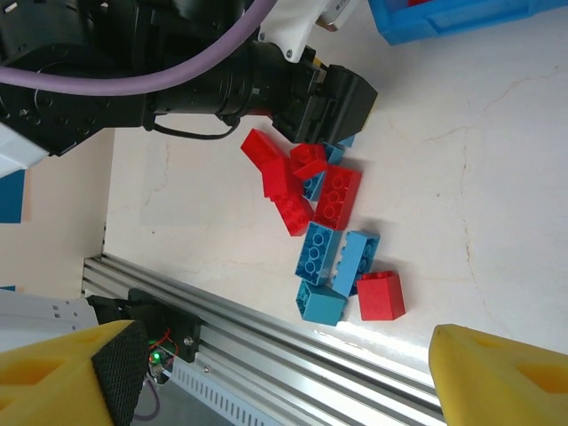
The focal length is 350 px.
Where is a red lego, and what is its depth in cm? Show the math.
Location: (342, 181)
Endpoints: (328, 226), (345, 169)
Apparent size = √((345 − 328)² + (226 − 169)²) = 59 px
True size ≈ 6.2 cm
Distance from the camera = focal length × true size ÷ apparent size = 350 × 6.2 ÷ 59 = 36.8 cm
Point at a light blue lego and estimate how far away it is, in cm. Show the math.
Location: (358, 253)
Endpoints: (344, 295), (364, 233)
Apparent size = √((364 − 344)² + (295 − 233)²) = 65 px
True size ≈ 6.4 cm
Distance from the camera = focal length × true size ÷ apparent size = 350 × 6.4 ÷ 65 = 34.5 cm
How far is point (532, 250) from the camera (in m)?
0.28
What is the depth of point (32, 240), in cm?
69.1
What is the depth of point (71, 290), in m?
0.76
